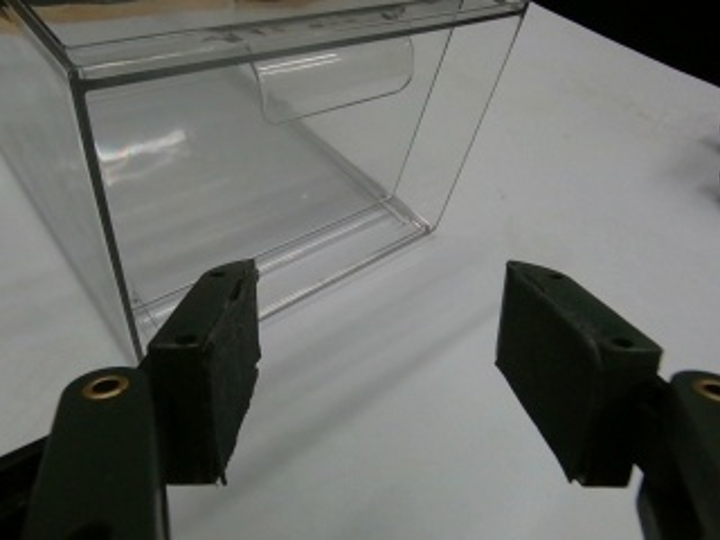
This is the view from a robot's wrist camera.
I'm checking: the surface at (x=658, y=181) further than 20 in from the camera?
No.
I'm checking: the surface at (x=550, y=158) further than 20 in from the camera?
No.
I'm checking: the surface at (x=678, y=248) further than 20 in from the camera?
No.
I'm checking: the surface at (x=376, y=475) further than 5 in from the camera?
Yes.
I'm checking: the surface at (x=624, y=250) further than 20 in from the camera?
No.
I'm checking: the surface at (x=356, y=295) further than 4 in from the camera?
Yes.
